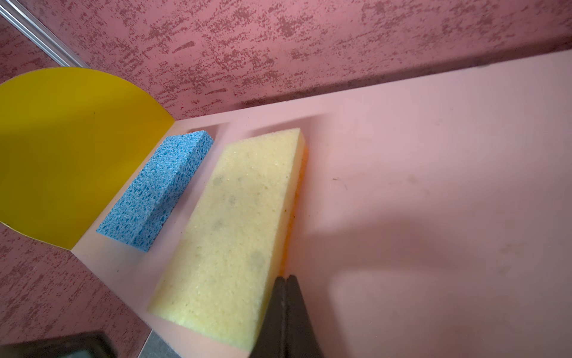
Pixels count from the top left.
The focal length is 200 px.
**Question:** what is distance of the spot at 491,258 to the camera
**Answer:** 77 mm

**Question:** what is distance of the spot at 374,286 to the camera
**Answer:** 88 mm

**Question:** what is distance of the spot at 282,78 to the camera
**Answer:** 335 mm

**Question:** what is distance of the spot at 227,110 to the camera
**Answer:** 450 mm

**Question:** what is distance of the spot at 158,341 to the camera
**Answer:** 582 mm

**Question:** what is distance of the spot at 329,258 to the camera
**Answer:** 103 mm

